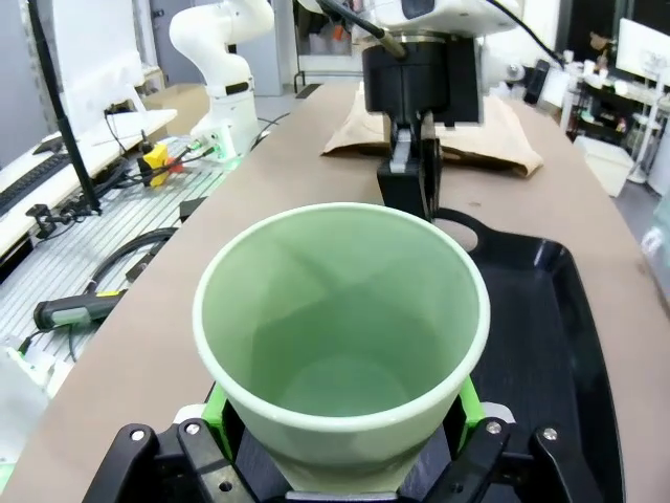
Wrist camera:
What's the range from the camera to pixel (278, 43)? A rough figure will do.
Approx. 359 cm.
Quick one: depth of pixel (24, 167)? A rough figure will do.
Approx. 89 cm.
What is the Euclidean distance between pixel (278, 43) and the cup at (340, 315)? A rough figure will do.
Approx. 423 cm.
